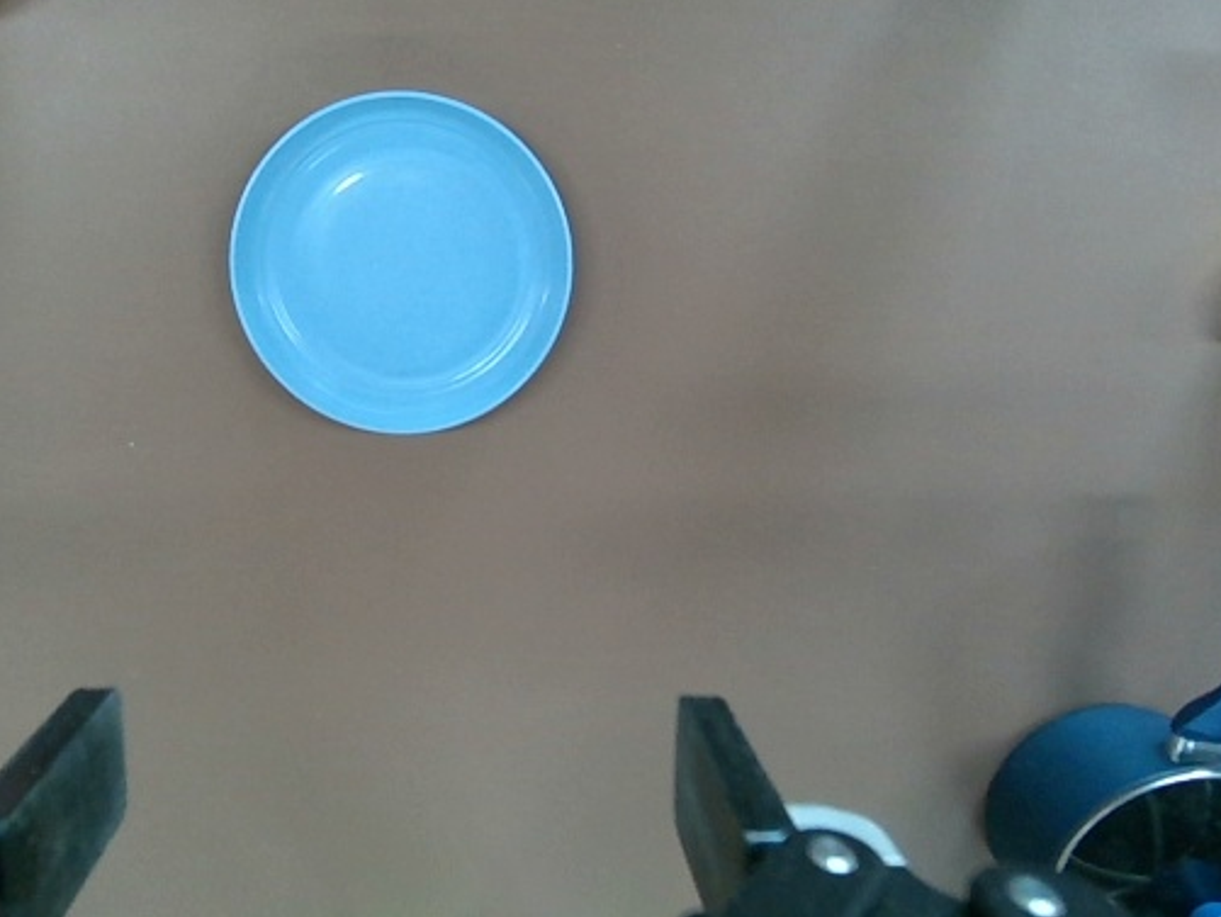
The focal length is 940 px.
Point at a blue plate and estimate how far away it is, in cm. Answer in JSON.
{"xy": [404, 263], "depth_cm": 56.7}
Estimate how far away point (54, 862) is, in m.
0.125
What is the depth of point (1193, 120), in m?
0.549
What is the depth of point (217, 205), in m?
0.564
